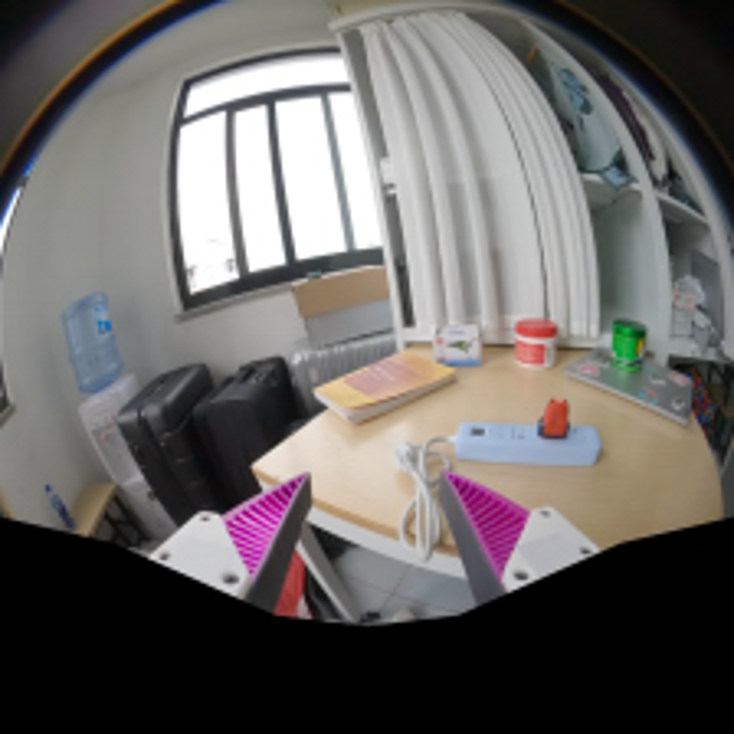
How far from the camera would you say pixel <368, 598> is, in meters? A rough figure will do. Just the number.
0.72

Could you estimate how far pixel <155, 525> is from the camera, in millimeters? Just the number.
779

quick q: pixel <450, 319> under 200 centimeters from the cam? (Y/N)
Y

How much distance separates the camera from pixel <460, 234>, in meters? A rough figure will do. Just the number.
0.60

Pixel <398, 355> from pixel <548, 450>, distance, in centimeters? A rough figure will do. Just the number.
42

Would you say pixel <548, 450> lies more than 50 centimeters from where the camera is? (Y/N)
N

